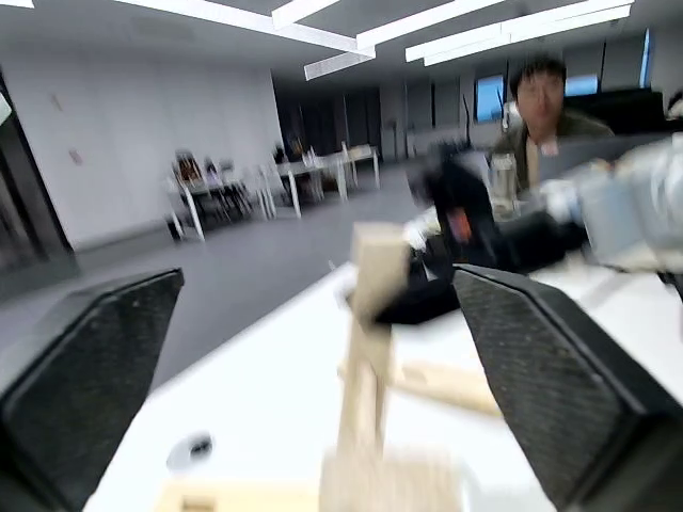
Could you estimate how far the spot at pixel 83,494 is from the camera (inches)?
2.4 inches
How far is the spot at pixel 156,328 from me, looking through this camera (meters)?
0.083 meters
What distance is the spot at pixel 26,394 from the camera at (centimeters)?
5.2 centimeters
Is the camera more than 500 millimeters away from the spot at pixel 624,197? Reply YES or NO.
NO
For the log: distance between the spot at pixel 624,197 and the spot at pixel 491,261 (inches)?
3.9 inches
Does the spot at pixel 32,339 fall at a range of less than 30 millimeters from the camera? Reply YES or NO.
NO
